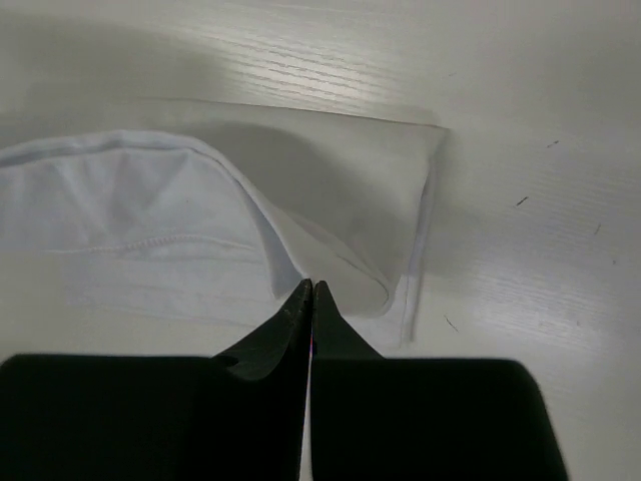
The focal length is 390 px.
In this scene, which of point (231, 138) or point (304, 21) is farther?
point (231, 138)

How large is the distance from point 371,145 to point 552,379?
0.671 feet

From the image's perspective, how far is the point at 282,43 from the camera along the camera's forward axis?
0.234 metres

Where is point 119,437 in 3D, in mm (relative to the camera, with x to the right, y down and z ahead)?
(-16, 15, 30)

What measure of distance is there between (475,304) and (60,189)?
0.316 metres

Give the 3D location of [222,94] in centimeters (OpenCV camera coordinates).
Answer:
(-6.9, -9.3, 25.4)

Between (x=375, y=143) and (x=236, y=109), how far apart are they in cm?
9.3

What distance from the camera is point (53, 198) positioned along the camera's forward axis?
30.3 cm

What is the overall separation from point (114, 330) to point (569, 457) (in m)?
0.393

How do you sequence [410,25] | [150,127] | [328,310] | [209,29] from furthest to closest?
[150,127] > [209,29] > [410,25] > [328,310]

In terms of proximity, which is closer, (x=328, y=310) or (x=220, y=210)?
(x=328, y=310)

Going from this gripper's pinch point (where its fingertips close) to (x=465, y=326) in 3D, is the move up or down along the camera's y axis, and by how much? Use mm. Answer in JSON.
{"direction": "down", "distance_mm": 43}

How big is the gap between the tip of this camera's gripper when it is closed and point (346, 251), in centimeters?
11.6

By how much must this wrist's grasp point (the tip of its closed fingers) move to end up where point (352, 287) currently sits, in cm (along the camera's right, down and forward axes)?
(2.0, 1.3, 10.7)

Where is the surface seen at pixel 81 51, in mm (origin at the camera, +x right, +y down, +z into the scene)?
(-171, -128, 268)

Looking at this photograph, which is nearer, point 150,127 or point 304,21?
point 304,21

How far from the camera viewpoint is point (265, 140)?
257mm

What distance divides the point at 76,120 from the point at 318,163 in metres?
0.189

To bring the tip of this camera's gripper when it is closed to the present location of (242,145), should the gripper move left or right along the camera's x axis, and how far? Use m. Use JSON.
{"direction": "left", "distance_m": 0.052}

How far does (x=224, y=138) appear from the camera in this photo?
0.861 feet

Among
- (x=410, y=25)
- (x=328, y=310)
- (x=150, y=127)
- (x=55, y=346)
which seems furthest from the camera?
(x=55, y=346)

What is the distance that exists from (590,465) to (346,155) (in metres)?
0.290

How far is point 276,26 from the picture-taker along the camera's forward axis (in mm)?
231

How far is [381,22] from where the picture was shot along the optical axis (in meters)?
0.217

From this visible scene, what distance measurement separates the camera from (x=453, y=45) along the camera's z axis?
0.699 ft

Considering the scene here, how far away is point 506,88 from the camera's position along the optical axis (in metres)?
0.214

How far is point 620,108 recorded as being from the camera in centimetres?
20.5
